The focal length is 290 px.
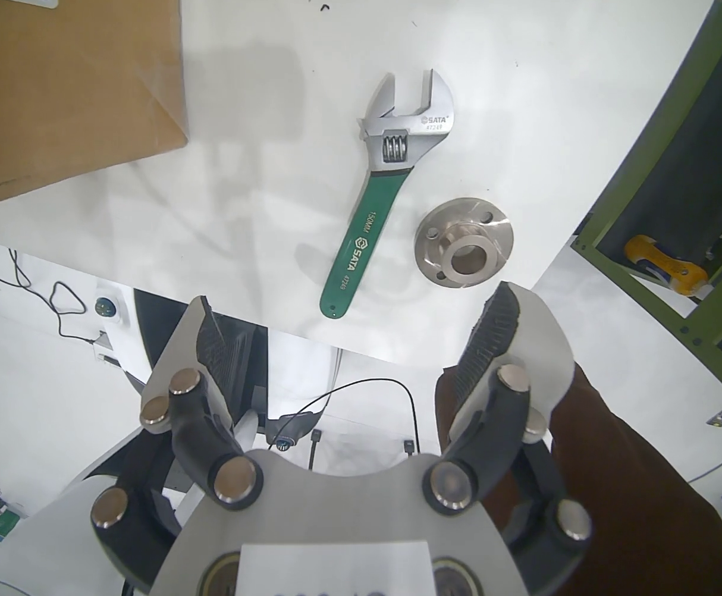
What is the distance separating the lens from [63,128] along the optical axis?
0.285 feet

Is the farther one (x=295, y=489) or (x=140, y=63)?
(x=140, y=63)

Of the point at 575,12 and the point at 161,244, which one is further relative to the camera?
the point at 161,244

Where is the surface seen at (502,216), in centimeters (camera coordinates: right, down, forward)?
(7.9, -4.5, 16.0)

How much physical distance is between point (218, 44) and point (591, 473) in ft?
2.105

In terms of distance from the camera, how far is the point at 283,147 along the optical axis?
6.10 inches

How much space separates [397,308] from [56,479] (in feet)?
10.607

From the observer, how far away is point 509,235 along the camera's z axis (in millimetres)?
164

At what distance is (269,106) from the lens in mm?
144

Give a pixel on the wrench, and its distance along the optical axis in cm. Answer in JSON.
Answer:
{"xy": [372, 216], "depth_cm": 16.5}

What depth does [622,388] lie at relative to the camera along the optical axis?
3.454 feet

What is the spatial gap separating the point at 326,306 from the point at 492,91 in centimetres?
15.7

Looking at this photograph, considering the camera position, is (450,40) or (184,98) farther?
(184,98)

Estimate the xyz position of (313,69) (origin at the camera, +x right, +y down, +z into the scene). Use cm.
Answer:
(-2.4, -11.2, 13.3)

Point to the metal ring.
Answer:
[463, 242]

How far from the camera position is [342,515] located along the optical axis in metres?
0.052

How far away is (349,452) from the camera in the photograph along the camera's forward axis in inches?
57.40

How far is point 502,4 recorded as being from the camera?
112 mm
